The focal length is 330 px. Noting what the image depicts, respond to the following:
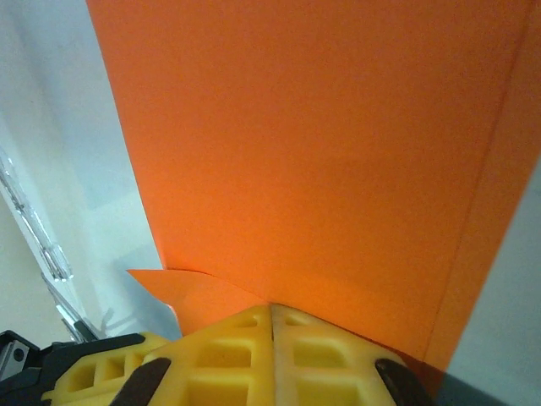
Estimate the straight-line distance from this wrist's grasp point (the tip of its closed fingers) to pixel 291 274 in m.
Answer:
0.021

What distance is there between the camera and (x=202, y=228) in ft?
0.337

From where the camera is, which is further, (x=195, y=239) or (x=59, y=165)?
(x=59, y=165)

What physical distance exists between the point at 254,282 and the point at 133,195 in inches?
2.70

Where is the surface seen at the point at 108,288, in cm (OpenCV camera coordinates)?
(-11.9, 6.3, 24.5)

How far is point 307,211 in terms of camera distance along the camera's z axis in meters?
0.070

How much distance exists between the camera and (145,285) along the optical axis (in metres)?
0.147

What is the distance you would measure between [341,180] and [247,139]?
25mm

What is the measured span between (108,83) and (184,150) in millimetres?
41

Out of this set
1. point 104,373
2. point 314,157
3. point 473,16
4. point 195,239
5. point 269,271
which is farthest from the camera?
point 104,373

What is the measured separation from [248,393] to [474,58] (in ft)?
0.193

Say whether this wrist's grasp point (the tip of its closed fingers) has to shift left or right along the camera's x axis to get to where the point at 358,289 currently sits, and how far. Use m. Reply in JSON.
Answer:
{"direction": "right", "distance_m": 0.017}

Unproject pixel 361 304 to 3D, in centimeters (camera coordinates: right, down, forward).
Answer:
(1.9, 2.1, 7.0)

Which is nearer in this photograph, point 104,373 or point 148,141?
point 148,141

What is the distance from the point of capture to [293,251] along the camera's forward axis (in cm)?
7.8

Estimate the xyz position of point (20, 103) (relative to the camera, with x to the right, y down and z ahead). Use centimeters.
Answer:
(-15.4, -6.2, 20.4)

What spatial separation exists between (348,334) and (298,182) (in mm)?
35

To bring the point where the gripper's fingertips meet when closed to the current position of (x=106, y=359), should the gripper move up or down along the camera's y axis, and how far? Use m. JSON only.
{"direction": "down", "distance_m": 0.032}

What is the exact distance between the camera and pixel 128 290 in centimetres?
20.6

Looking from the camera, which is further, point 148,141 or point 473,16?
point 148,141

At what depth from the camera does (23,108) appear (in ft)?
0.676

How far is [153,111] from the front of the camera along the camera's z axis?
0.098 metres

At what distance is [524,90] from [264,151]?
0.046 meters

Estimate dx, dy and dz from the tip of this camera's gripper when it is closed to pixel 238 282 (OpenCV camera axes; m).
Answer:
(-0.010, -0.010, 0.005)

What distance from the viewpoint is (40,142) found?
0.210 metres

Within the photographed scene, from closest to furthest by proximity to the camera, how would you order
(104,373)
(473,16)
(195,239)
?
(473,16)
(195,239)
(104,373)

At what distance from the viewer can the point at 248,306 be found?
101 millimetres
